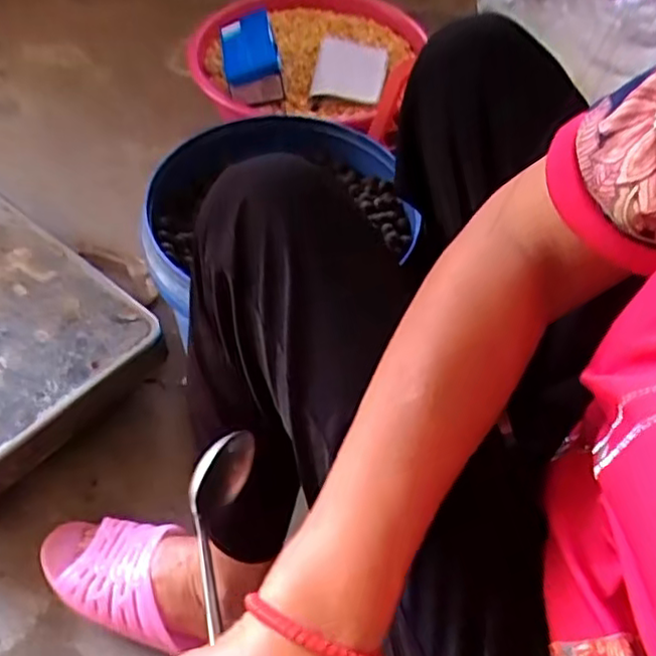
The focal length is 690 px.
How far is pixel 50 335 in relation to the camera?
2.416 ft

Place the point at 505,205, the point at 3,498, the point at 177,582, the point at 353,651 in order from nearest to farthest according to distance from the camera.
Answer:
the point at 353,651
the point at 505,205
the point at 177,582
the point at 3,498

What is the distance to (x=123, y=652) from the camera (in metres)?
0.630

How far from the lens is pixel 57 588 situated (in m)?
0.628

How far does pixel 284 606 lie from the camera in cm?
27.8

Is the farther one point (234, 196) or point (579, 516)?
point (234, 196)

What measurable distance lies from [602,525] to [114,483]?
1.870ft

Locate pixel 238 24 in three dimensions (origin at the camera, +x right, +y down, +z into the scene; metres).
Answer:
(-0.135, -0.460, 1.039)

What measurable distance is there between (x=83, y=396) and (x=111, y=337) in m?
0.073

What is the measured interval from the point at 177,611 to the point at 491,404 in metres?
0.415

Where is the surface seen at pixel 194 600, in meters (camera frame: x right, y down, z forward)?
(-0.116, 0.238, 0.598)

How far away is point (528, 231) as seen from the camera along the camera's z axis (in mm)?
334

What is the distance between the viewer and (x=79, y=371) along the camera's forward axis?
70.3 cm

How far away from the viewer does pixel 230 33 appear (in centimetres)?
103.5

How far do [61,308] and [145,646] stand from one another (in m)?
0.361

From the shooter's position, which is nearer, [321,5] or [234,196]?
[234,196]

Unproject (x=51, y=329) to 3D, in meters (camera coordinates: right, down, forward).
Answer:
(-0.298, 0.002, 0.741)

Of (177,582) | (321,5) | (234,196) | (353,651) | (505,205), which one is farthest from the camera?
(321,5)

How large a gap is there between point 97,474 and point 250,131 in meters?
0.401

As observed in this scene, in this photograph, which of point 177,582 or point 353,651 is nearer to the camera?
point 353,651

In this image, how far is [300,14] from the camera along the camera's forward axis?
42.14 inches

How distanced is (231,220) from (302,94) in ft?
2.213

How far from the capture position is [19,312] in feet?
2.477
